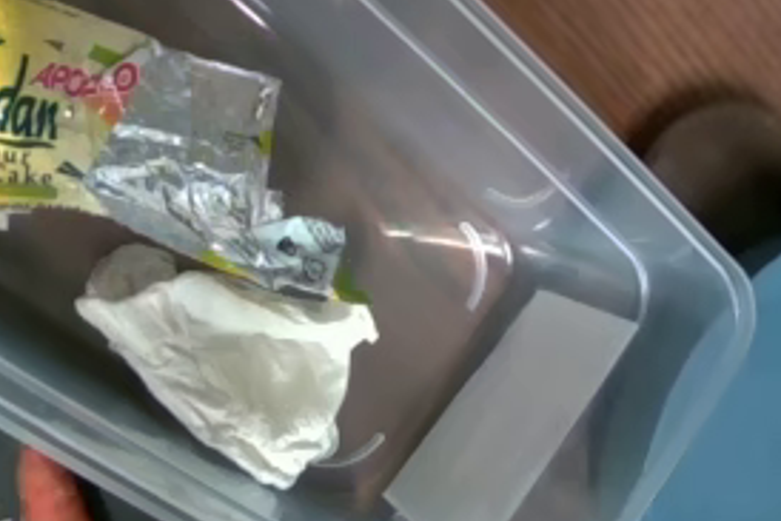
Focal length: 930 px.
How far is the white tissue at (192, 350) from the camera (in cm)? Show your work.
True size: about 8.0 cm
Edges: (79, 308), (338, 404)
Size in the image = sqrt((338 - 79)^2 + (404 - 308)^2) = 276 px
Distance from the camera = focal length * true size / size in the image = 930 * 8.0 / 276 = 27.0 cm
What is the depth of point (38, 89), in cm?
23.2
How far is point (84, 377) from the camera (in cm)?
27.6
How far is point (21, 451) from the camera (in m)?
0.28
